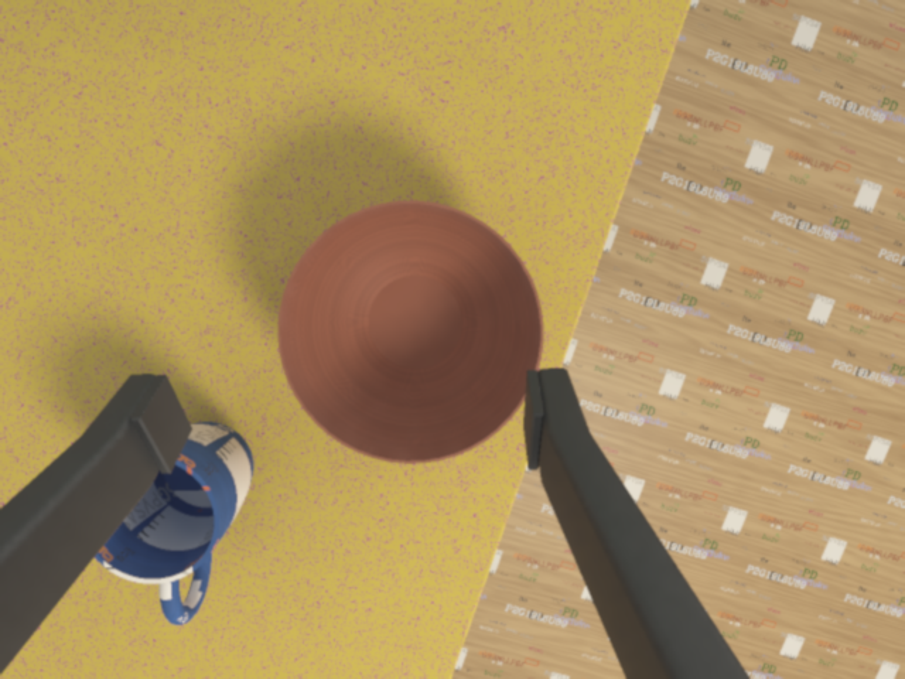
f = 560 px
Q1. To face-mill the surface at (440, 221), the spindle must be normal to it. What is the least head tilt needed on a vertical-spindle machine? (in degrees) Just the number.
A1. 69

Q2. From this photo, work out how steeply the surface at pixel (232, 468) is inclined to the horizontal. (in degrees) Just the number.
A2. 87

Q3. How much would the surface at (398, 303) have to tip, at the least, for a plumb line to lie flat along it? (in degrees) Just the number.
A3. 90

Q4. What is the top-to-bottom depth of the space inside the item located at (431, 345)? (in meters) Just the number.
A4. 0.063

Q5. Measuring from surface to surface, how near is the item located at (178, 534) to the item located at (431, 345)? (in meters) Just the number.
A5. 0.059

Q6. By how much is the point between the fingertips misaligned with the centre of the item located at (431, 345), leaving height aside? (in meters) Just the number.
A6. 0.011

